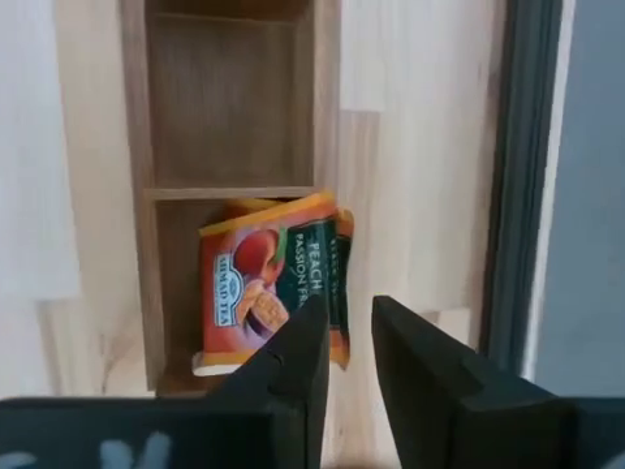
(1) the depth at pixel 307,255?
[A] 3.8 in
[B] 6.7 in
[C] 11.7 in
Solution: B
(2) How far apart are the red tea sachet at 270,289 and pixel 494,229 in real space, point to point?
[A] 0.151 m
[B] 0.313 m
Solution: A
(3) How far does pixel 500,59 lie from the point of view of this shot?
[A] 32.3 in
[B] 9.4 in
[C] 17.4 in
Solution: B
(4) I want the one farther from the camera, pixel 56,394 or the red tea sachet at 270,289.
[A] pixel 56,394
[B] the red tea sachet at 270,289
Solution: A
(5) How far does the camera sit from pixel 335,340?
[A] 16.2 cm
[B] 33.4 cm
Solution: A
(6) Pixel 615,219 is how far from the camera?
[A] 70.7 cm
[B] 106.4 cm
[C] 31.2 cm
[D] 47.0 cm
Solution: C
